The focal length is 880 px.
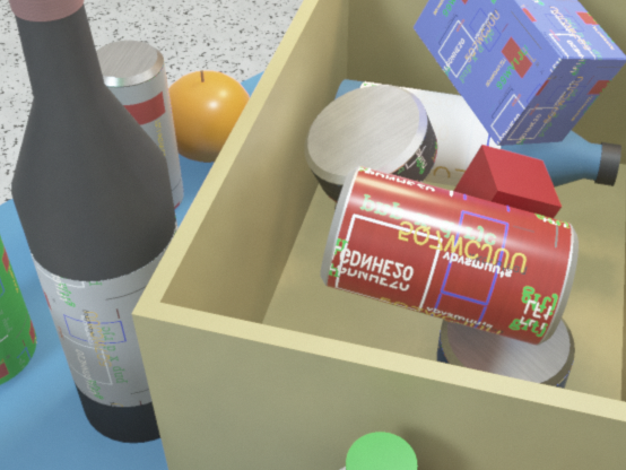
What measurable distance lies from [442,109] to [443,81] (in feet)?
0.341

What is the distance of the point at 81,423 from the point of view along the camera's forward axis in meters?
0.556

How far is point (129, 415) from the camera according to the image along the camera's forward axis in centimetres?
52.3

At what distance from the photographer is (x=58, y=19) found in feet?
1.180

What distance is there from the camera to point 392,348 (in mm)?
589

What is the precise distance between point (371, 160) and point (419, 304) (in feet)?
0.443

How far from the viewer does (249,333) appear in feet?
1.277

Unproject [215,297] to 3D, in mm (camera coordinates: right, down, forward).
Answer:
(-54, 34, 486)

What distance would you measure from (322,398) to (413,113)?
0.742ft

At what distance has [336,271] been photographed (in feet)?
1.449

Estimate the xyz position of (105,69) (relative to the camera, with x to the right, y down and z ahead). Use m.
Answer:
(-0.139, -0.111, 0.591)

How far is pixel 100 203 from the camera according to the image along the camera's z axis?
16.10 inches

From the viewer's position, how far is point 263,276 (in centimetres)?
58.5

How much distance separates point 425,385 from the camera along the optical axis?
0.376 meters

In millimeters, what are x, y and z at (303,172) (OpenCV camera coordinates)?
(-7, -46, 641)
